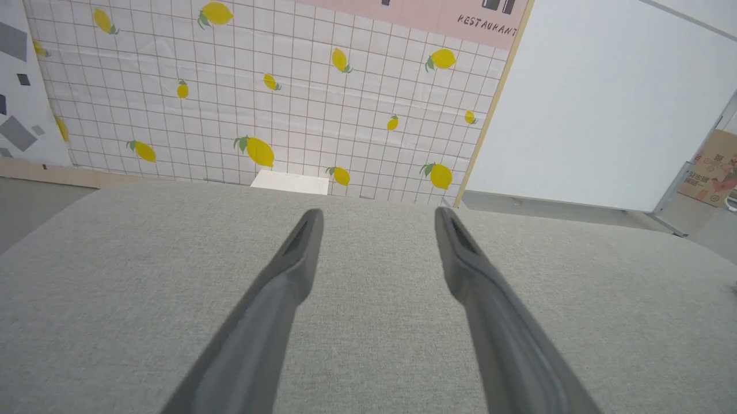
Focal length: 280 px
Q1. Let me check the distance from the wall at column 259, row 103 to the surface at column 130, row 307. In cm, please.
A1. 70.4

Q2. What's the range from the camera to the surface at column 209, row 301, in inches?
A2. 9.2

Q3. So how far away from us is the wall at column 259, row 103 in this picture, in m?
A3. 0.811

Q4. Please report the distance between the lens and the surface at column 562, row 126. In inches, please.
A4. 43.0

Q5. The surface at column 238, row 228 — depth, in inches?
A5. 12.7

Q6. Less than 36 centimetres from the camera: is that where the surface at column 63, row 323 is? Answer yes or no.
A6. yes

